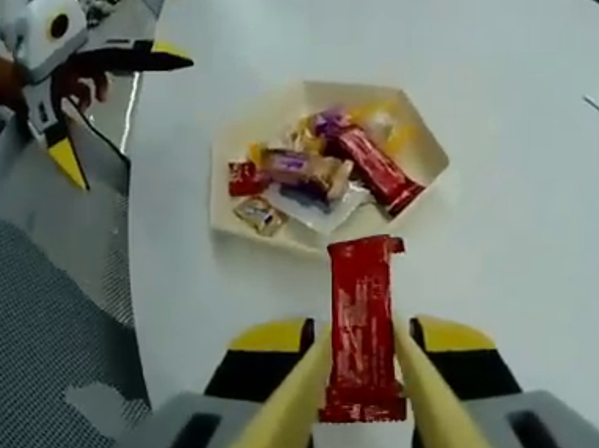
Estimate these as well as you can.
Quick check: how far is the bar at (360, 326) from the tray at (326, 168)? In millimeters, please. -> Approximately 152 millimeters.
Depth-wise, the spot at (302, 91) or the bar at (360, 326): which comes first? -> The bar at (360, 326), I think.
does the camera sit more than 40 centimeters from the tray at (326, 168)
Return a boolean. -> False
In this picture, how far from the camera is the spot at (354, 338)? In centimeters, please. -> 13.1 centimeters or so.
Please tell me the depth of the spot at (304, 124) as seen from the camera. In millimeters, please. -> 320 millimeters.
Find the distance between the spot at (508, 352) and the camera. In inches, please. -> Somewhere near 7.2 inches.
